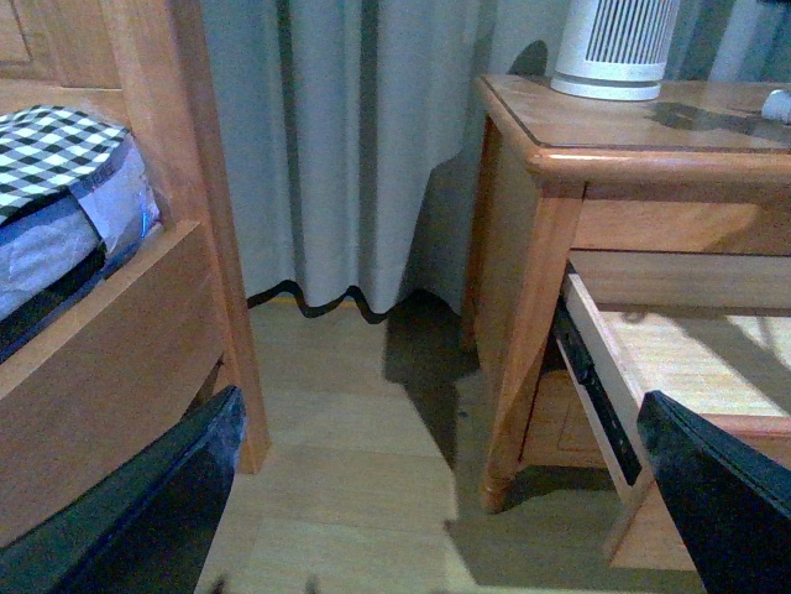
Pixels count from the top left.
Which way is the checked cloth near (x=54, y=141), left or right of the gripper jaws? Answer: left
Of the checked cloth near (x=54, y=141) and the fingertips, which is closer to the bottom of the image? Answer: the fingertips
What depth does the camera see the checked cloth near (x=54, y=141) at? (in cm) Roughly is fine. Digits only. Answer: 38
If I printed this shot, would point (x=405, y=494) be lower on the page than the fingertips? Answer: yes
